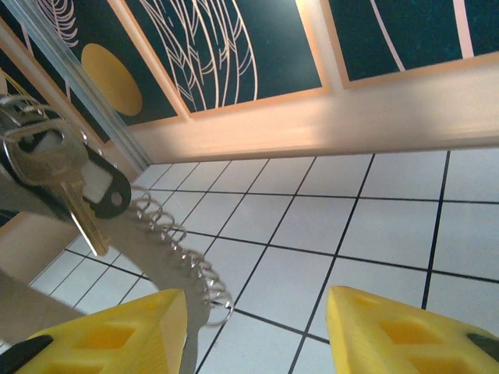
> How far is the silver key located at (32, 169) displaced sideways from the gripper fingers?
A. left: 77 mm
B. right: 77 mm
A.
> Robot, how far forward along the gripper's axis is the silver key located at (32, 169) from your fingertips?
A. 15 mm
B. 29 mm
B.
> In the gripper frame, how far must I translate up or down so I'm aligned with the silver key located at (32, 169)?
A. down: 32 mm
B. up: 32 mm
B.
